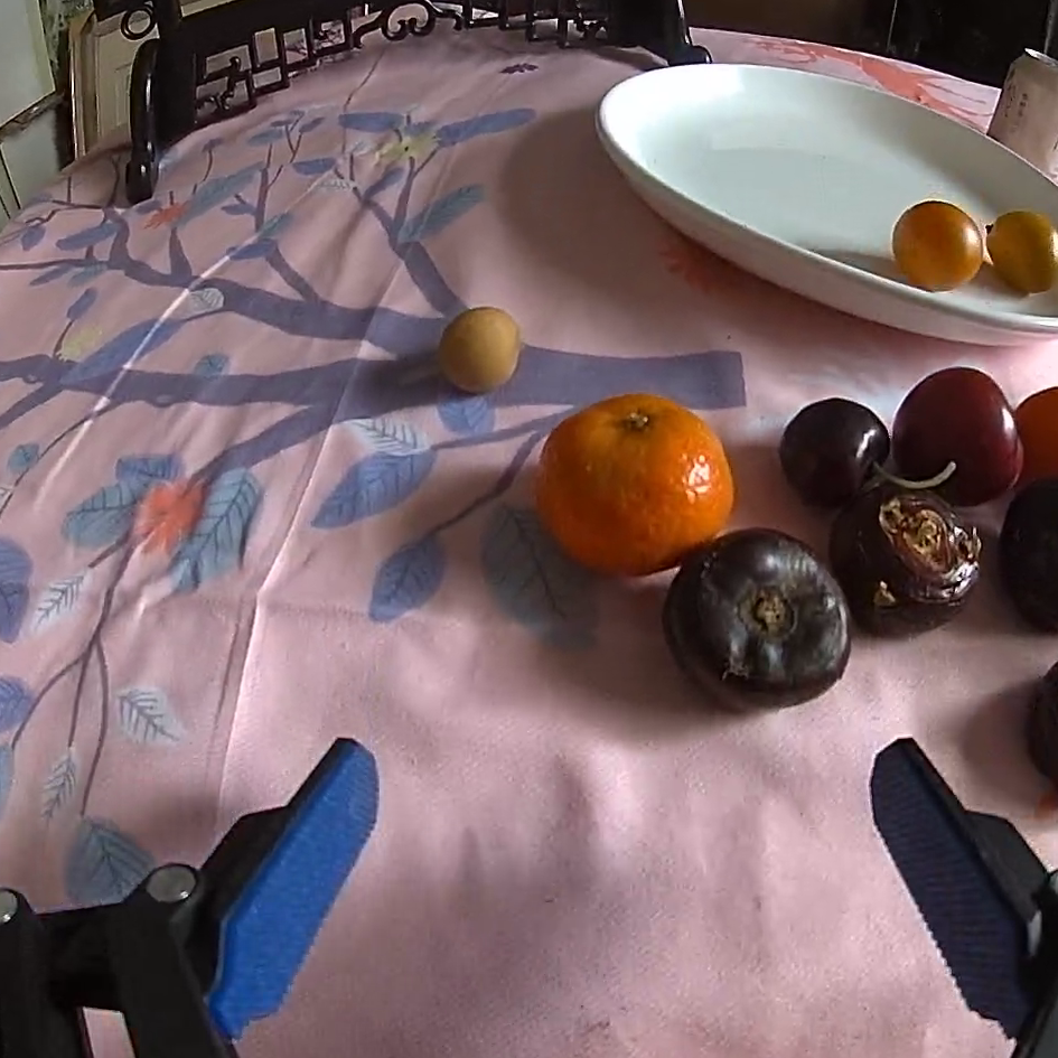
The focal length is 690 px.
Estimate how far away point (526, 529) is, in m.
0.17
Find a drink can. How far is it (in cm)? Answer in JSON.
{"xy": [1041, 110], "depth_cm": 33.8}
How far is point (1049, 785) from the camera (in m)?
0.14
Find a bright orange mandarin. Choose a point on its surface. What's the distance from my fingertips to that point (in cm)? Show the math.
Where the fingertips would meet: pixel (620, 736), depth ≈ 13.1 cm
Bright orange mandarin: pixel (636, 479), depth ≈ 14.6 cm
Ahead = object depth − fingertip depth = 14.6 − 13.1 = 1.5 cm
Right of the fingertips ≈ 0.3 cm
Down from the fingertips ≈ -5.1 cm
Distance = √(ahead² + right² + down²) = √(1.5² + 0.3² + (-5.1)²) = 5.3 cm
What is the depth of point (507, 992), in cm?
11.1
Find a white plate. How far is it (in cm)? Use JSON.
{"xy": [792, 171], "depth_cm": 29.8}
